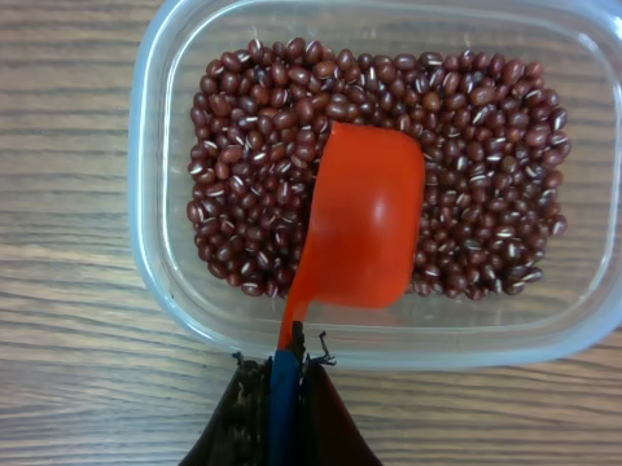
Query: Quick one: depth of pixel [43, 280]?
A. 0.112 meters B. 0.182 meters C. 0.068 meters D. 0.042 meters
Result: B.
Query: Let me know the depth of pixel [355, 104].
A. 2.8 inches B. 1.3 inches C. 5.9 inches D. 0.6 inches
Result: C.
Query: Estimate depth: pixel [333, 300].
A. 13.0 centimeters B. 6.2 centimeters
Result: A.
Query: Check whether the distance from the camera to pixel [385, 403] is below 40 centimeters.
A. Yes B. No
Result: A.
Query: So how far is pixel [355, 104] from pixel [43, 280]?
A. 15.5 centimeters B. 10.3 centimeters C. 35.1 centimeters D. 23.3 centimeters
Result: A.
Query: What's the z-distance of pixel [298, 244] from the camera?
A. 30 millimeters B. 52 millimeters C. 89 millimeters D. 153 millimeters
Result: D.
